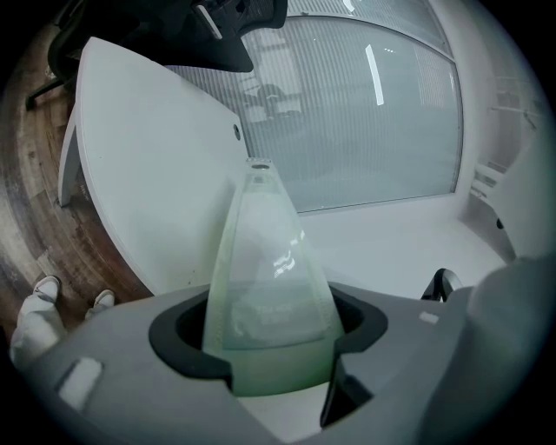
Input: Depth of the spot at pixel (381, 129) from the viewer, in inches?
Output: 19.0in
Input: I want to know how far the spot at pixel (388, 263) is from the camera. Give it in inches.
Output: 24.0in
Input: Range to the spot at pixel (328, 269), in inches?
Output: 27.6in
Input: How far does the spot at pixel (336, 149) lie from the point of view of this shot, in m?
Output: 0.566m
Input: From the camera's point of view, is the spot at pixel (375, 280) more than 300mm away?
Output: Yes
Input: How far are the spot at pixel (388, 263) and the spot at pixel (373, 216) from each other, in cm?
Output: 30.4cm
